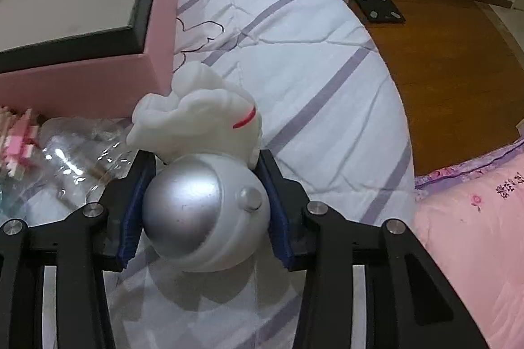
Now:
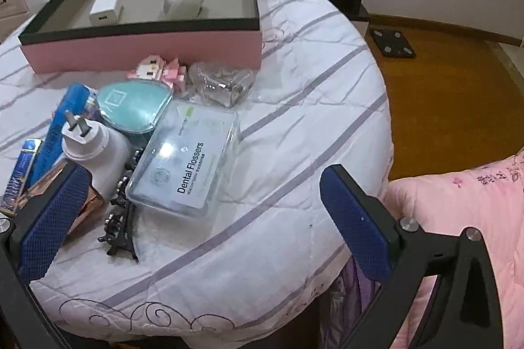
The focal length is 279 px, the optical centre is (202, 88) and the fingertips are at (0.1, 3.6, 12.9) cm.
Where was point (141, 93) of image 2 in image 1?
out of view
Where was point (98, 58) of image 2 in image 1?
out of view
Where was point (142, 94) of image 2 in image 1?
out of view
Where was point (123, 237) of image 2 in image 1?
out of view
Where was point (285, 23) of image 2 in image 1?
[227, 10]
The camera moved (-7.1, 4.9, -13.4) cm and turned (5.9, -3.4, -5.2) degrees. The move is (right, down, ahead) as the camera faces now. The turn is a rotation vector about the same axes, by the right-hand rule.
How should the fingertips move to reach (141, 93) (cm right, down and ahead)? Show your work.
In image 1: out of view, so can't triangulate
Depth ≈ 23.4 cm
Right of the camera = (x - centre x) × depth / focal length = (141 - 202) × 23.4 / 279 = -5.1 cm
Down from the camera = (y - centre y) × depth / focal length = (93 - 88) × 23.4 / 279 = 0.4 cm
From the fingertips = (right, down, depth) - fingertips = (-5.1, 0.4, 23.4) - (0.1, 3.6, 12.9) = (-5.2, -3.2, 10.5) cm
If I closed now, would that point be between the fingertips? no
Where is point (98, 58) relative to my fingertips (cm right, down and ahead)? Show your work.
In image 1: out of view, so can't triangulate
Depth ≈ 29.0 cm
Right of the camera ≈ -11.4 cm
Down from the camera ≈ -3.2 cm
From the fingertips = (right, down, depth) - fingertips = (-11.4, -3.2, 29.0) - (0.1, 3.6, 12.9) = (-11.5, -6.8, 16.1) cm
If I closed now, would that point be between the fingertips? no
